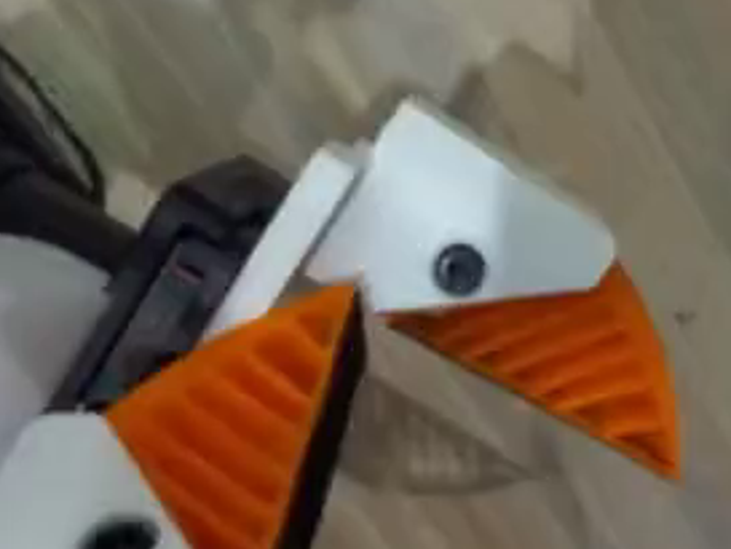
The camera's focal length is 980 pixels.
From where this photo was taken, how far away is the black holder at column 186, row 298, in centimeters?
18.7 cm from the camera.
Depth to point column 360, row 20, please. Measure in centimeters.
Looks like 35.1 cm.
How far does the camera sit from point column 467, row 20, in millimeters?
It's 342 mm away.
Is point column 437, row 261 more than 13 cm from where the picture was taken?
Yes.
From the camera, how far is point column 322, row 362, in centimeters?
Roughly 16.1 cm from the viewpoint.
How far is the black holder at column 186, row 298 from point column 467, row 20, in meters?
Roughly 0.193 m in a straight line.
